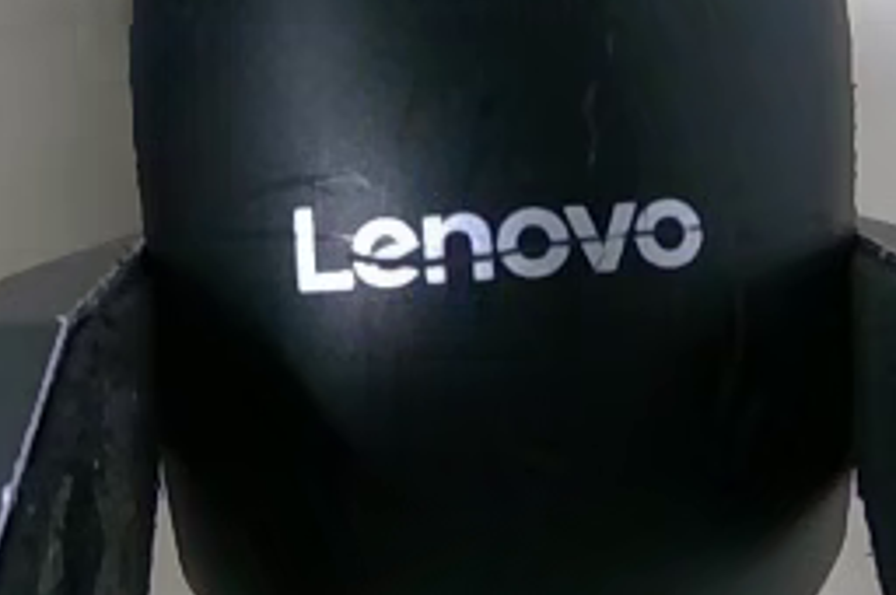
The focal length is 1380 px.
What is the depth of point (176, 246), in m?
0.094
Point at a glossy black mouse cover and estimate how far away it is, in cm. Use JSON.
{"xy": [491, 89], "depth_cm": 8.7}
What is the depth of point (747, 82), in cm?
9.1
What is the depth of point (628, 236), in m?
0.086
